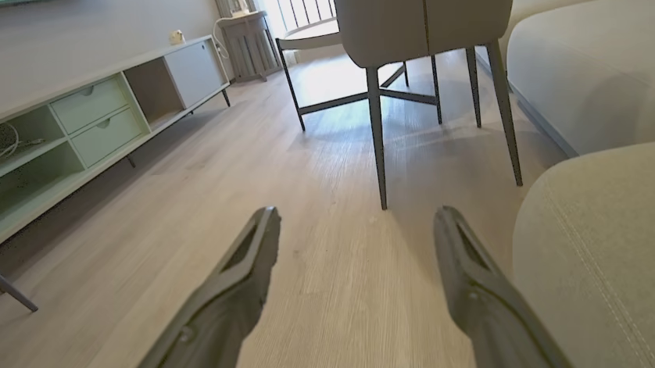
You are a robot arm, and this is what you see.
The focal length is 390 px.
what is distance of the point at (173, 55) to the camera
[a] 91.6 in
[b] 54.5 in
a
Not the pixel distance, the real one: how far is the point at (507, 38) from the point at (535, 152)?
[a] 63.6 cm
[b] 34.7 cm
a
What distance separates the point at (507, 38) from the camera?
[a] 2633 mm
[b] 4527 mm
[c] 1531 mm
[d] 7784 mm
c
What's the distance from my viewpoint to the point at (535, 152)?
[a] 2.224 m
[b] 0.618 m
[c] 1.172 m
c
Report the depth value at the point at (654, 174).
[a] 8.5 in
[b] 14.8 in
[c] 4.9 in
b
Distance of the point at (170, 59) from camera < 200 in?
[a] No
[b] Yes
b
